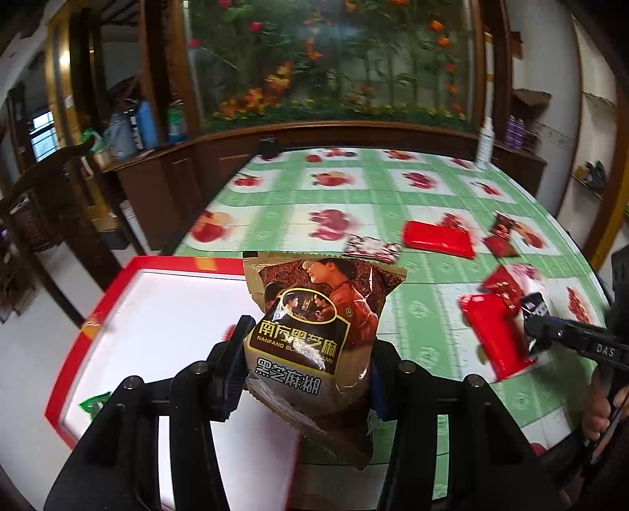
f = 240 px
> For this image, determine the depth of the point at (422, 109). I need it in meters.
Looking through the camera, the point at (422, 109) is about 1.131 m away.
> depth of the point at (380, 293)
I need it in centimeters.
From where the picture was taken, the point at (380, 293) is about 10.8 cm away.
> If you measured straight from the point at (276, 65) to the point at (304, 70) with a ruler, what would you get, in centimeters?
A string stretched from the point at (276, 65) to the point at (304, 70) would measure 16.3 cm.
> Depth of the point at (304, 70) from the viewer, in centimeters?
From where the picture was taken, the point at (304, 70) is about 104.7 cm away.
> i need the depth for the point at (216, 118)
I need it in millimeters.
Looking through the camera, the point at (216, 118) is about 1241 mm away.
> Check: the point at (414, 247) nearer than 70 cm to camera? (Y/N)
Y
